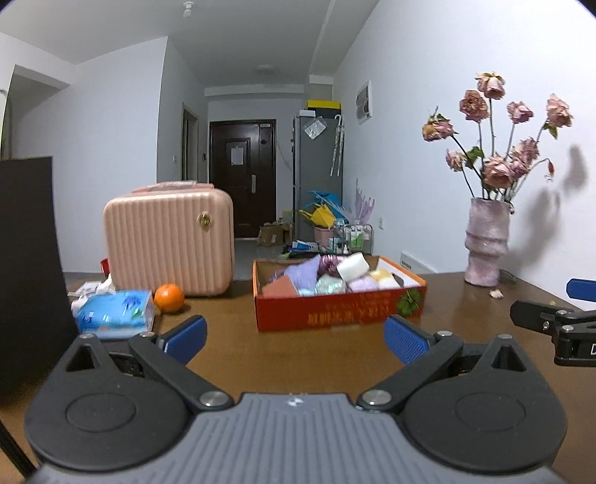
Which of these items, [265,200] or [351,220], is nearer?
[351,220]

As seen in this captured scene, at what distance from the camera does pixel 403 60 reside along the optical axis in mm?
1349

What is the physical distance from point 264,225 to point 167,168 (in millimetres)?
2293

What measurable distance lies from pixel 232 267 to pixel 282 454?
1.955 feet

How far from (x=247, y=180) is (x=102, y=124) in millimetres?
2734

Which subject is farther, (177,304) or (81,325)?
(177,304)

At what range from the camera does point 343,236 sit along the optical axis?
2173 millimetres

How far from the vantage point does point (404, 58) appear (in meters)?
1.329

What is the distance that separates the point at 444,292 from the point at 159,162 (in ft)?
9.034

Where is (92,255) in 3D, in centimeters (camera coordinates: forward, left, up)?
(253.3, 230.2, -8.1)

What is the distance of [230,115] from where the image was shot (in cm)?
432.7

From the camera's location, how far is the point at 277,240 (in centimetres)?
433.6

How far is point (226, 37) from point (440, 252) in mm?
3007

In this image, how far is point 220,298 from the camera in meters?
0.596

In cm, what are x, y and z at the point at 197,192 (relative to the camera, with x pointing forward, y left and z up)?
(53.8, 20.2, 11.5)

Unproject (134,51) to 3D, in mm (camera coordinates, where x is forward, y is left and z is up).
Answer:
(2067, 1759, 2144)

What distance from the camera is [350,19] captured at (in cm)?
185.3

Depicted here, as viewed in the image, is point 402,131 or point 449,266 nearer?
point 449,266

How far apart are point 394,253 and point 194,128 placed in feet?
11.240

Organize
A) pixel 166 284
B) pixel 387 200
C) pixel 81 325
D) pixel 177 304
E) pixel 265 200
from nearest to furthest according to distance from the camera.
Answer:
pixel 81 325 < pixel 177 304 < pixel 166 284 < pixel 387 200 < pixel 265 200

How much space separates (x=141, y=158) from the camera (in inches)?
93.84

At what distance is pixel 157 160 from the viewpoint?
2443 mm

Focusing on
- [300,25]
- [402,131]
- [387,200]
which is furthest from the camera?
[300,25]
